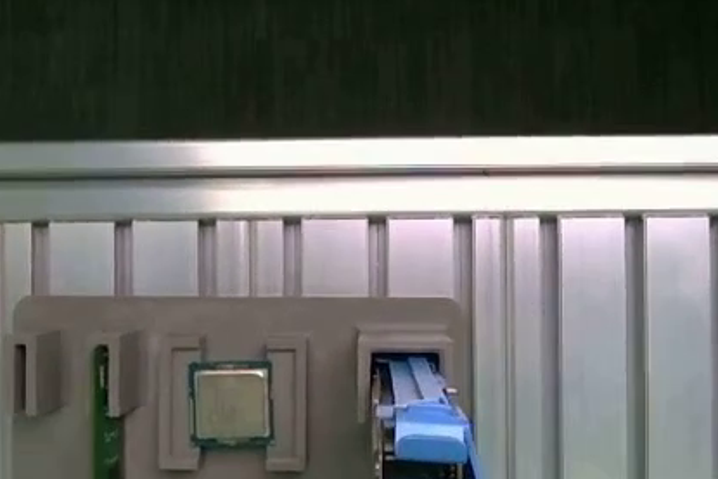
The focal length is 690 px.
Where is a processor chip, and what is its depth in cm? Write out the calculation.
Location: (227, 405)
Endpoints: (229, 362), (232, 447)
Size in the image = √((232 - 229)² + (447 - 362)²) = 85 px
True size ≈ 3.7 cm
Depth = focal length · true size / size in the image = 690 · 3.7 / 85 = 30.0 cm
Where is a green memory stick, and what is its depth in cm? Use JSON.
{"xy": [104, 460], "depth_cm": 29.0}
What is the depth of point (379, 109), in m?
1.11
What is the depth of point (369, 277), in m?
0.32
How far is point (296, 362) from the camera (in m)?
0.30
